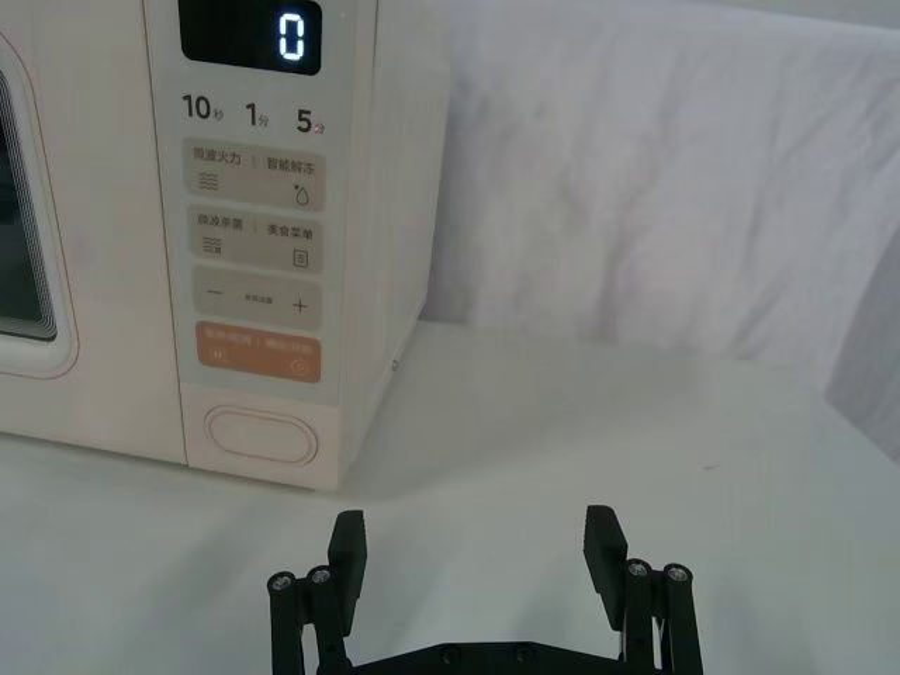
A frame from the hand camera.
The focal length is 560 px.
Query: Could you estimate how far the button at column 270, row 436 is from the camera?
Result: 27.0 cm.
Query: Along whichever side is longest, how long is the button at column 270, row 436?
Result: 5.5 cm.
